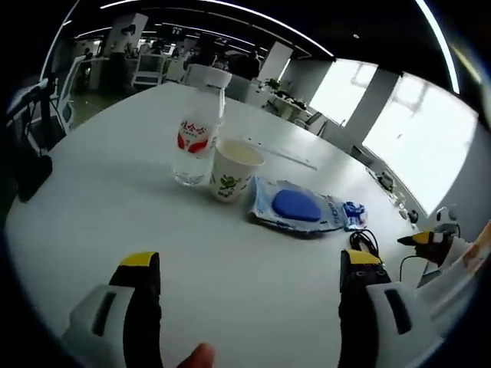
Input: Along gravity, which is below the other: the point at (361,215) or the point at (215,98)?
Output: The point at (361,215) is lower.
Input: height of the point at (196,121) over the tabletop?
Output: Its height is 109 mm.
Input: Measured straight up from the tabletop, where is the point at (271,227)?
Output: It's 0 mm up.
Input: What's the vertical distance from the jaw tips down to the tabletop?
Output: I'd estimate 75 mm.
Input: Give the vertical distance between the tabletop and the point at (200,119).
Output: It's 113 mm up.
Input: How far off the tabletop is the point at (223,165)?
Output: Its height is 65 mm.
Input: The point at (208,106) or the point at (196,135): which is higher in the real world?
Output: The point at (208,106) is higher.
